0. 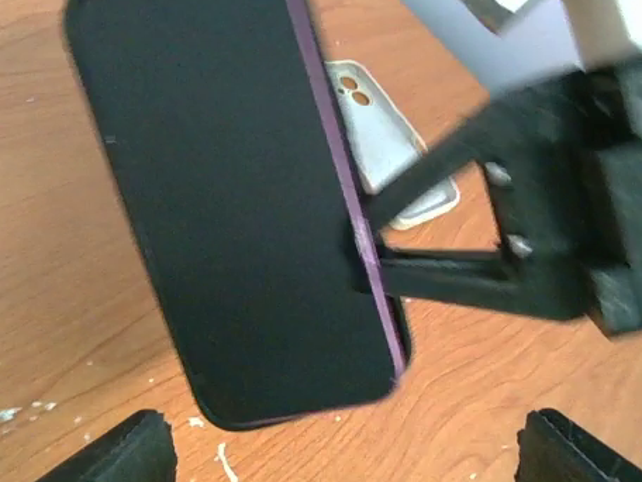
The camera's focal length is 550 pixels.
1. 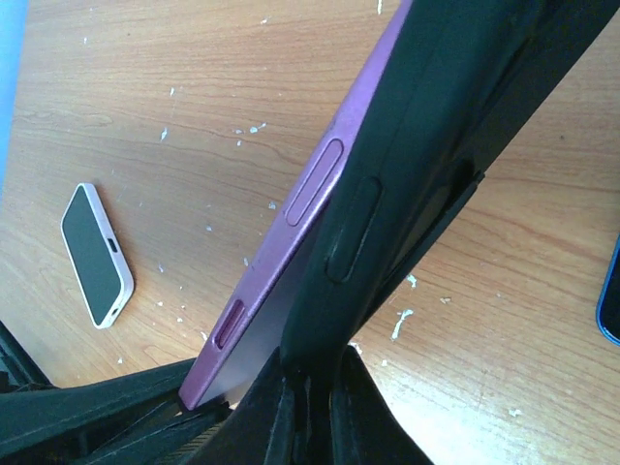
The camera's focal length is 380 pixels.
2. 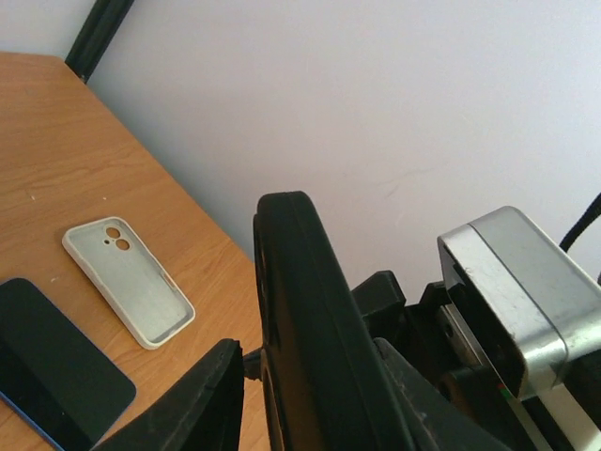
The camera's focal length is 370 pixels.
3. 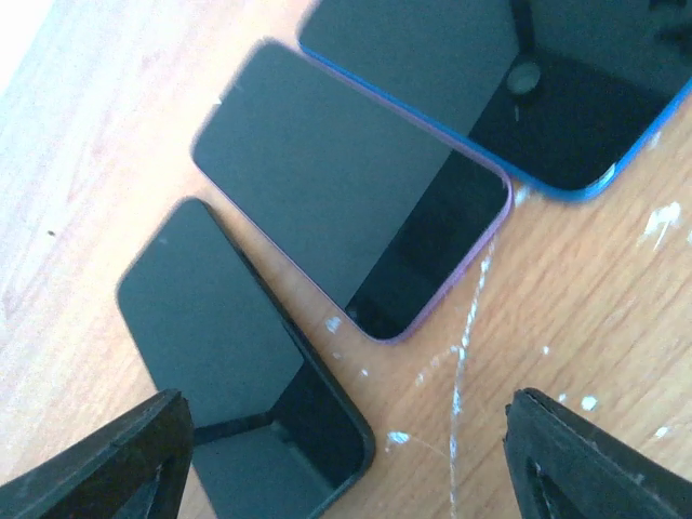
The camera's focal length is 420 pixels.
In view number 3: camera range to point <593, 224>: 12.5 cm
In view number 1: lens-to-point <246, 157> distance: 27.9 cm
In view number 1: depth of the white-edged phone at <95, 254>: 38.0 cm
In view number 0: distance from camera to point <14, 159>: 29.7 cm
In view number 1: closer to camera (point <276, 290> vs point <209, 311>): point <276, 290>
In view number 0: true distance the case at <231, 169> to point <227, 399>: 7.7 cm
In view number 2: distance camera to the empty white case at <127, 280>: 39.2 cm
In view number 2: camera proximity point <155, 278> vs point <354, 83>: point <155, 278>
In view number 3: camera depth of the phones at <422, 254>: 14.1 cm
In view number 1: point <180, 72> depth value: 33.1 cm
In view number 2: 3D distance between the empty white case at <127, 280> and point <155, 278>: 3.5 cm
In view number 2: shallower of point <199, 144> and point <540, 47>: point <540, 47>
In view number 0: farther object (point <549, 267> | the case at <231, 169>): the case at <231, 169>
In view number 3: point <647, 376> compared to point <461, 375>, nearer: point <647, 376>
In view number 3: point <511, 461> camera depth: 9.4 cm
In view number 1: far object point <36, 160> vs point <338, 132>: point <36, 160>
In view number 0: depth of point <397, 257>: 17.5 cm
